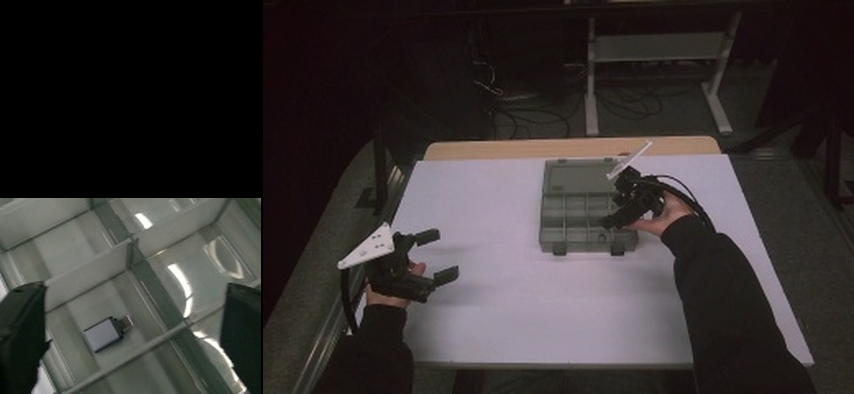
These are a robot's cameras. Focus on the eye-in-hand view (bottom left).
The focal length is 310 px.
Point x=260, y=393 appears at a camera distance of 0.08m.
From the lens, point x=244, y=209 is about 0.17m away.
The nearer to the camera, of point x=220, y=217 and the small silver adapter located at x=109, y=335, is the small silver adapter located at x=109, y=335.
